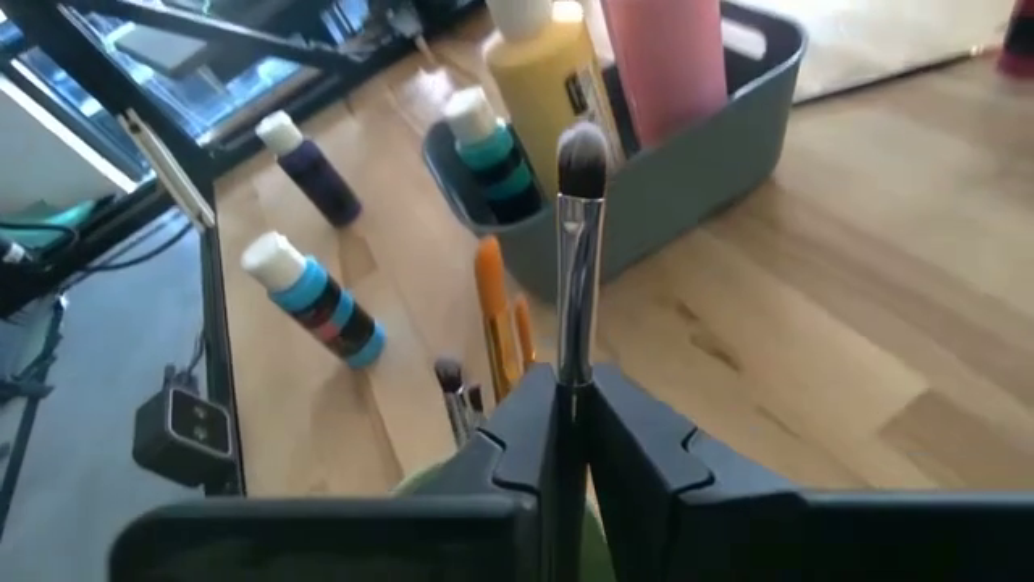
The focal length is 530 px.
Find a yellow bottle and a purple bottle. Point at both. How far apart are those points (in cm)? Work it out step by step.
Yellow bottle: pixel (546, 81), depth ≈ 23.2 cm
Purple bottle: pixel (315, 170), depth ≈ 42.5 cm
Difference in the image plane ≈ 18.1 cm
Depth difference = 42.5 − 23.2 = 19.3 cm
Distance = √(difference in the image plane² + depth difference²) = √(18.1² + 19.3²) = 26.5 cm
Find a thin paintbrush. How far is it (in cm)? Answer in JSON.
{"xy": [569, 257], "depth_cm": 8.6}
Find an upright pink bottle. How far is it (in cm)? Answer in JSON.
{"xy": [663, 65], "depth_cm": 25.3}
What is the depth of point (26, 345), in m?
2.353
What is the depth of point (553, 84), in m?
0.234
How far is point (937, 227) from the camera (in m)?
0.259
